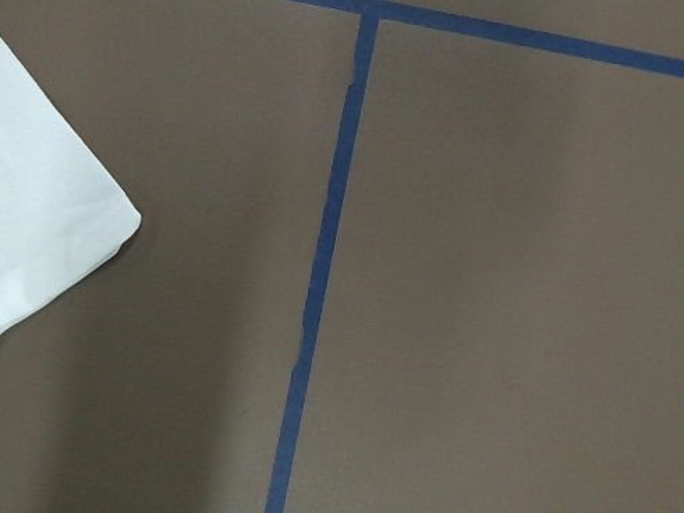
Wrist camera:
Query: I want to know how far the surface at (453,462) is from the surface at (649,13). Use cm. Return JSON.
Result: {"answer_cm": 27}
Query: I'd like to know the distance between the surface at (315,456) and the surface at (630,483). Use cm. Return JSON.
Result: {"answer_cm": 18}
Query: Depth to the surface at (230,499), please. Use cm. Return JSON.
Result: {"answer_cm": 35}
